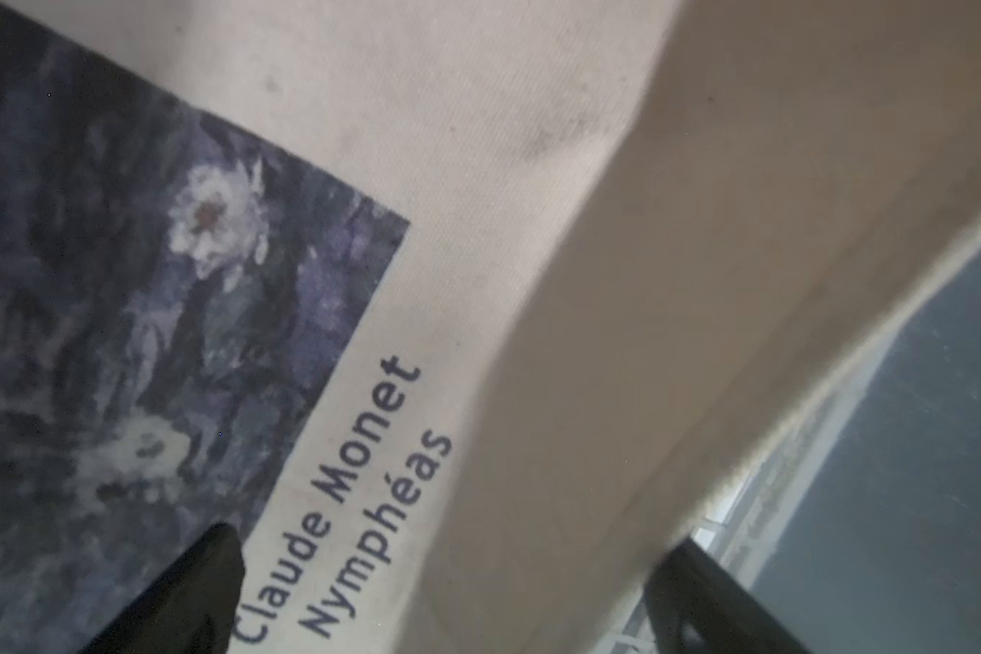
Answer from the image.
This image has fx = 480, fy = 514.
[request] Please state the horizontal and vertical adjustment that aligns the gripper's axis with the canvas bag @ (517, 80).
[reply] 16 millimetres to the right; 76 millimetres up
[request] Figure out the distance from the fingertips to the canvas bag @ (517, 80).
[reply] roughly 96 millimetres
